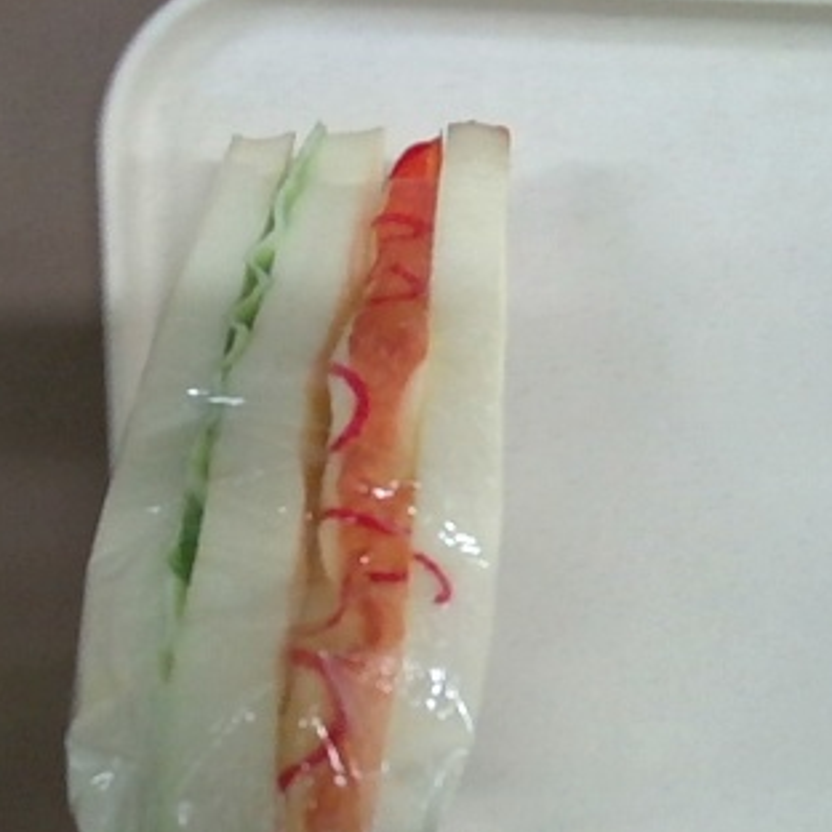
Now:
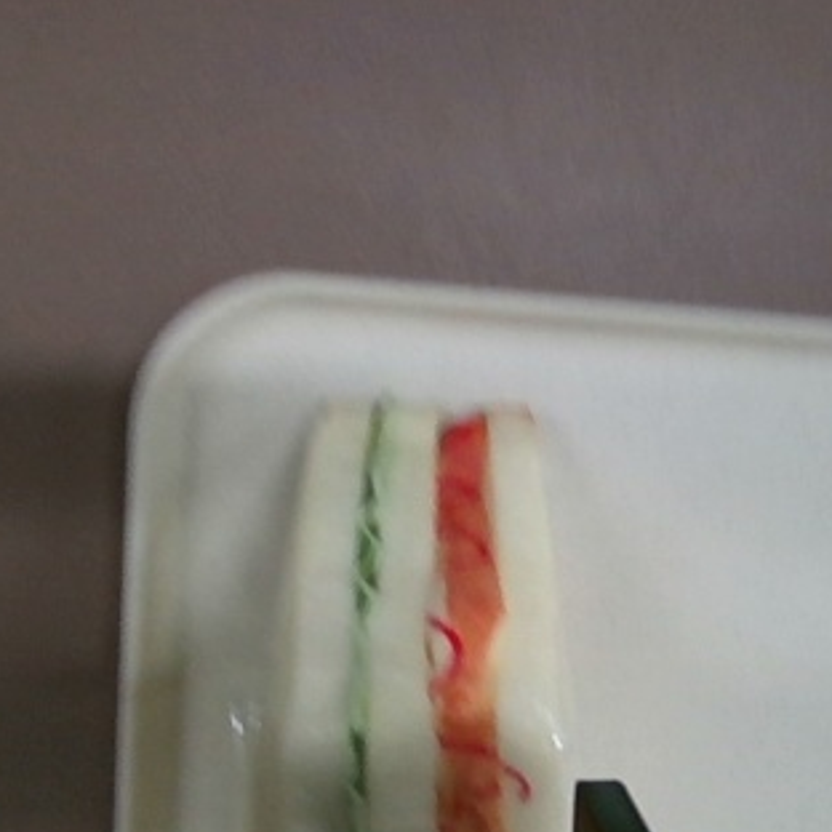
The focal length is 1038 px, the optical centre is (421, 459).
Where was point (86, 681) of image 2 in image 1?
[69, 460]
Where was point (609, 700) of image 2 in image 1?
[657, 461]
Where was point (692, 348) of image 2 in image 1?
[743, 38]
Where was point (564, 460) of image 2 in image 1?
[595, 180]
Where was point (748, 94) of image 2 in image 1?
out of view
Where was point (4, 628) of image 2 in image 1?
out of view
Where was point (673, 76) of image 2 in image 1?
out of view
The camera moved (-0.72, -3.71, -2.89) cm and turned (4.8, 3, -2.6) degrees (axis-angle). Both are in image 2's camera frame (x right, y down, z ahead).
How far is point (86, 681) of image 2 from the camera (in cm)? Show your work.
Same point in image 1: (69, 460)
Lens distortion: small
Corrected for the turn = (69, 460) rotated by (-4.8, -3, 2.6) degrees = (4, 530)
Shift in y = 530 - 681 = -151 px
Pixels from centre = 530 - 459 = 71 px
Depth = (focal length * move down - pixels from centre * move ahead) / shift = (1038 * (-3.71) - 71 * (-2.89)) / (-151) = (-3850.98 - (-205.19)) / (-151) = -3645.79 / (-151) = 24.1 cm
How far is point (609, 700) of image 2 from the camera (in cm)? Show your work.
Same point in image 1: (657, 461)
Lens distortion: small
Corrected for the turn = (657, 461) rotated by (-4.8, -3, 2.6) degrees = (599, 557)
Shift in y = 557 - 700 = -143 px
Pixels from centre = 557 - 459 = 98 px
Depth = (focal length * move down - pixels from centre * move ahead) / shift = (1038 * (-3.71) - 98 * (-2.89)) / (-143) = (-3850.98 - (-283.22)) / (-143) = -3567.76 / (-143) = 24.9 cm
